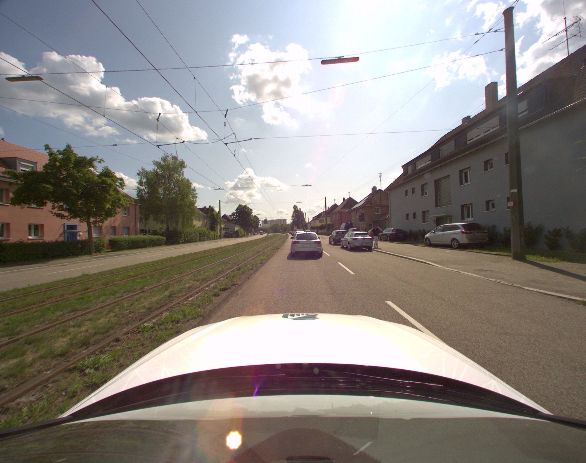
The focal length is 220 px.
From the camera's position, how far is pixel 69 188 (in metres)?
17.2

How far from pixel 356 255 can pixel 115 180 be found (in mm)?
21818

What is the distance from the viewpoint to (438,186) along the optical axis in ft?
67.3

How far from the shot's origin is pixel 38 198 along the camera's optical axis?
1601 centimetres

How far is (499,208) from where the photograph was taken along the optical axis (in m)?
14.3

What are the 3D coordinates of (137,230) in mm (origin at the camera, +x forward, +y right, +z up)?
(33239, -24245, -78)

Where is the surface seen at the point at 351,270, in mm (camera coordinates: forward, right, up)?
(8373, 2068, -1518)

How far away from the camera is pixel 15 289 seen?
6997 millimetres

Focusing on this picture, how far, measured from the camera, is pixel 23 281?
28.2ft

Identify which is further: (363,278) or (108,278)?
(108,278)

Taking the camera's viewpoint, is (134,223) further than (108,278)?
Yes

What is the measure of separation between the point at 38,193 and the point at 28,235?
23.3 feet

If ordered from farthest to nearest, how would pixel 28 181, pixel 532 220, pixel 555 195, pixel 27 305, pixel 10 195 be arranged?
pixel 10 195
pixel 28 181
pixel 532 220
pixel 555 195
pixel 27 305

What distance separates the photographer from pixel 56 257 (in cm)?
1830

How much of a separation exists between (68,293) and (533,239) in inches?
789

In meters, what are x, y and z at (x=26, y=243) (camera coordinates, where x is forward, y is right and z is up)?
(16.47, -20.32, -1.00)

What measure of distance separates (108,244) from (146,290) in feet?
81.8

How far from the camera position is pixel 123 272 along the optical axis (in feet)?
28.9

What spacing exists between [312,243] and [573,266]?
9.66 metres

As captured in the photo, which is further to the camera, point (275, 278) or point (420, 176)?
point (420, 176)

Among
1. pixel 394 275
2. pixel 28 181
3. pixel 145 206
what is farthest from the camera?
pixel 145 206

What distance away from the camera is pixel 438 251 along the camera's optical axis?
44.6 ft

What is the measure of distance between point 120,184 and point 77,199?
3372 millimetres
